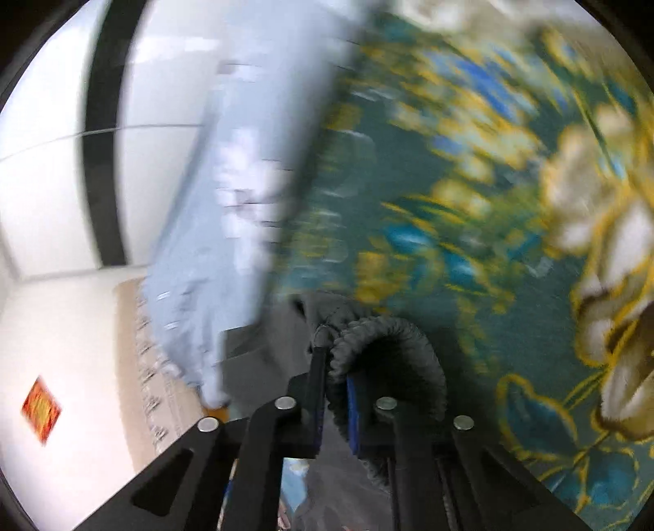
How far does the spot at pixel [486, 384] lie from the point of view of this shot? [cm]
about 10.7 cm
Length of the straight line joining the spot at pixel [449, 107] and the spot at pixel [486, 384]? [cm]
about 15.6 cm
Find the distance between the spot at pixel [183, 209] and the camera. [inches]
about 29.9 in
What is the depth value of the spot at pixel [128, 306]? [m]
about 1.051 m
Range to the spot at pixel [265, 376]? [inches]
about 13.1 in
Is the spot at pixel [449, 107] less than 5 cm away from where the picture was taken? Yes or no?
no
